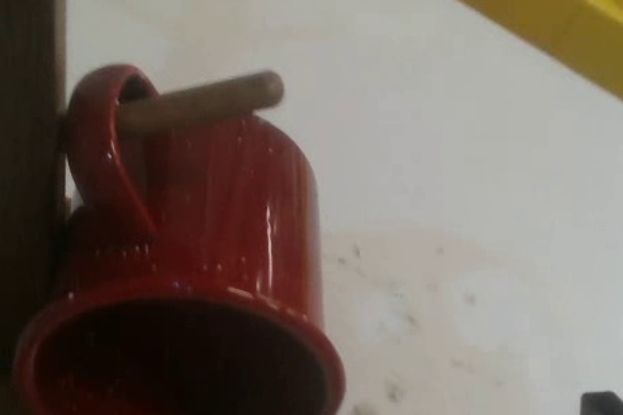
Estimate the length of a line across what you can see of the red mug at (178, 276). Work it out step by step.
True size ~ 7.8 cm
Edge pixels: (65, 253), (321, 307)
Apparent size = sqrt((321 - 65)**2 + (307 - 253)**2) = 262 px
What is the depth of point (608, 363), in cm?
40.7
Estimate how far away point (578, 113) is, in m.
0.512
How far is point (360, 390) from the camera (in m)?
0.365
